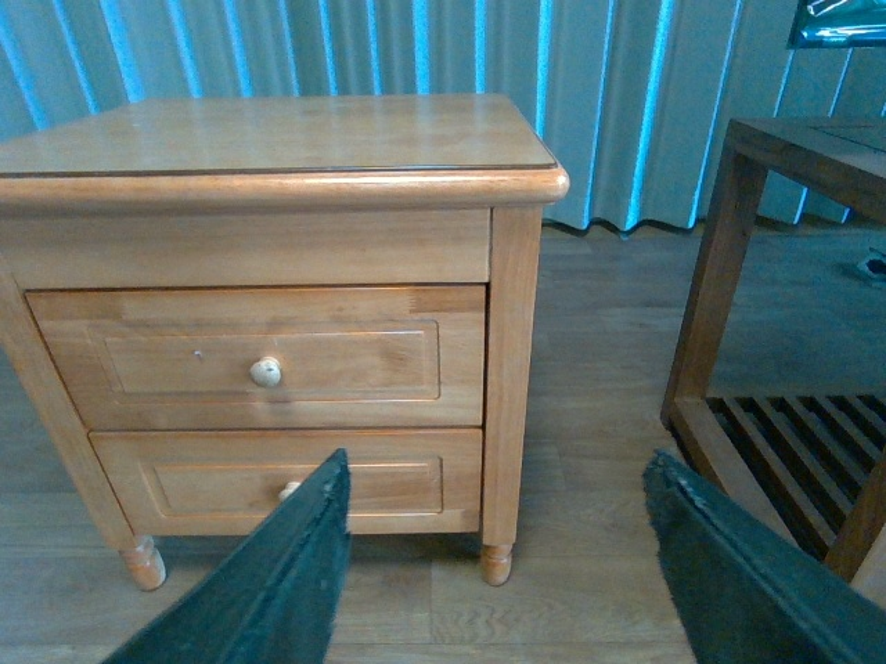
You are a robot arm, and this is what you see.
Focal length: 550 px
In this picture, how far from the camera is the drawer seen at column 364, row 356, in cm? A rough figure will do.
Around 47 cm
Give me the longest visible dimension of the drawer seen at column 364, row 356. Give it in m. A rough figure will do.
Around 0.37 m
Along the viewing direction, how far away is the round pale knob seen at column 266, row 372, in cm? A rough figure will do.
Around 46 cm
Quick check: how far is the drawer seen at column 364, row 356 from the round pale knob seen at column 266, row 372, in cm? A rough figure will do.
Around 8 cm
